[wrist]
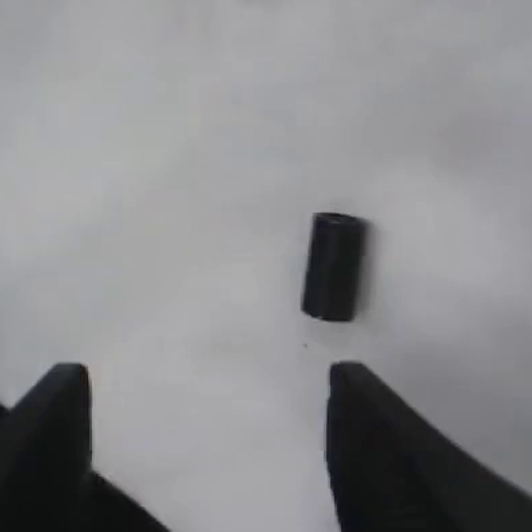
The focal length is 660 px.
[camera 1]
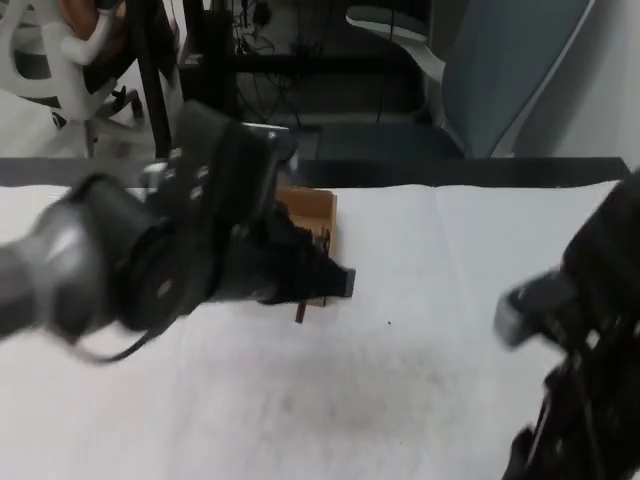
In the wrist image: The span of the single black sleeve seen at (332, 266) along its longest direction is 0.04 meters.
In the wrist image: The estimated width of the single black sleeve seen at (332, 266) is 0.02 meters.
